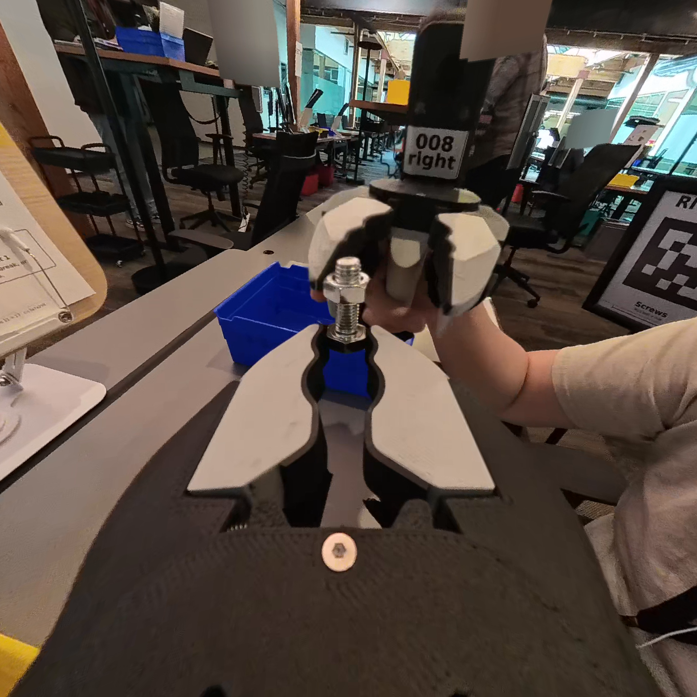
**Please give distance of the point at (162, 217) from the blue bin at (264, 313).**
approx. 235.5 centimeters

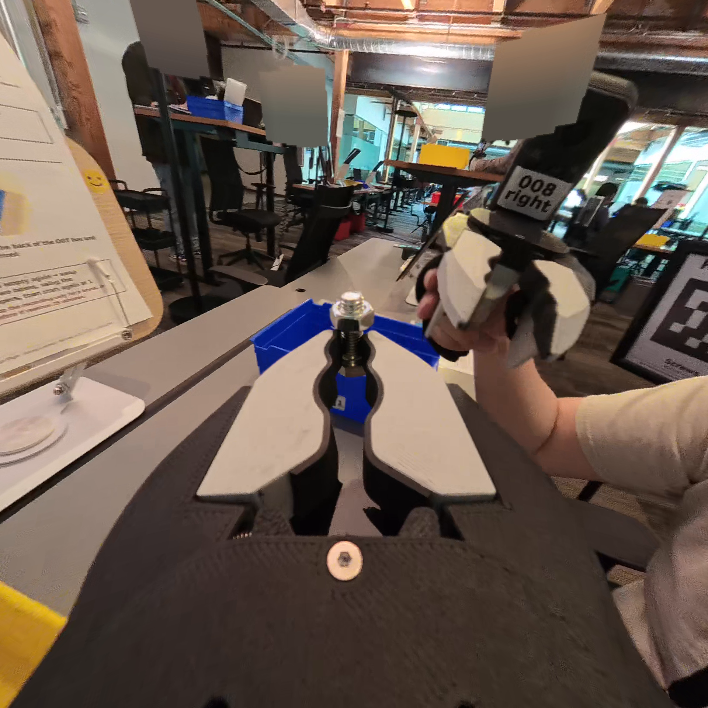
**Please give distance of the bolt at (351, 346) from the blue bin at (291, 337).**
approx. 46.9 centimeters

